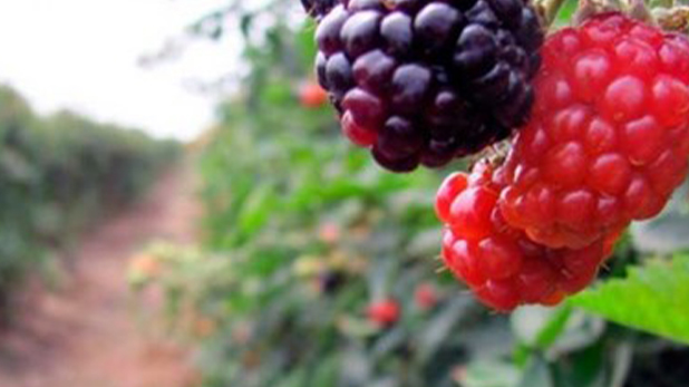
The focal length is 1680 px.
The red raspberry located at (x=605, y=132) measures 1.7 centimetres across.
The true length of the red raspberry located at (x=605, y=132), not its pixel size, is 2.4 centimetres.
